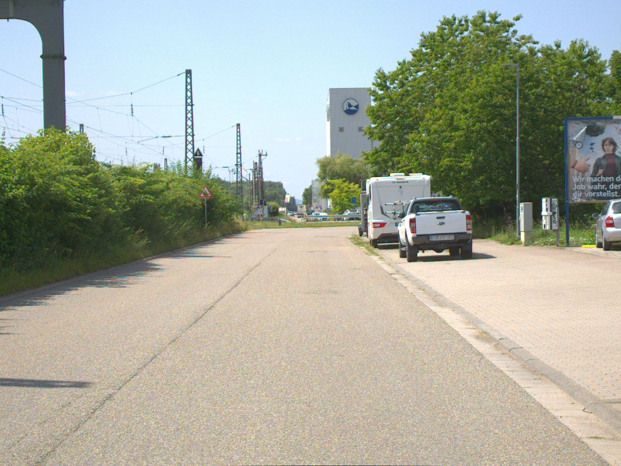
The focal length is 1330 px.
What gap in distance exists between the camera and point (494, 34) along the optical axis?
58478mm

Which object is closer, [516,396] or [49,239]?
[516,396]

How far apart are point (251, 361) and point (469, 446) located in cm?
481

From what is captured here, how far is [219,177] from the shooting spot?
73.4m

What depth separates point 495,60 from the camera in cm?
5974

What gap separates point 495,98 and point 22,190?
3316 cm

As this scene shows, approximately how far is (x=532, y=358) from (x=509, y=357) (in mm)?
524

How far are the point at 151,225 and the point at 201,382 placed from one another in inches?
1277

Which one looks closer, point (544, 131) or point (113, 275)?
point (113, 275)

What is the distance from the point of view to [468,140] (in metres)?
56.0

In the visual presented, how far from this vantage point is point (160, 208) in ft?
143

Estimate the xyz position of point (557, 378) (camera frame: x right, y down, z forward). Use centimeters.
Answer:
(218, 127, 1169)

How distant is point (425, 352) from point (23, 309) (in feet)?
25.8

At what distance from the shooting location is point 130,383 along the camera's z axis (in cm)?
1154

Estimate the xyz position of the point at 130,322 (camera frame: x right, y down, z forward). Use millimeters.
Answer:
(-2353, 1163, 17477)

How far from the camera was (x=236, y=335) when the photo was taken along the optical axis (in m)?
15.9

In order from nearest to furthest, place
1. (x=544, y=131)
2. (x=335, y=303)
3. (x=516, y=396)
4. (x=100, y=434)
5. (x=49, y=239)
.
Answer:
1. (x=100, y=434)
2. (x=516, y=396)
3. (x=335, y=303)
4. (x=49, y=239)
5. (x=544, y=131)

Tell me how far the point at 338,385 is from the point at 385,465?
3.58 metres

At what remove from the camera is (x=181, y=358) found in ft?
43.9

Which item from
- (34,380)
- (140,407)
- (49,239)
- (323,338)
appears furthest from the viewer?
(49,239)

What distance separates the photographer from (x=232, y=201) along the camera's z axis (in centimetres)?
7320

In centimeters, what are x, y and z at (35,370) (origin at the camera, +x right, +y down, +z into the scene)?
(-255, 127, 1236)

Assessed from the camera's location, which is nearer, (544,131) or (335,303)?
(335,303)
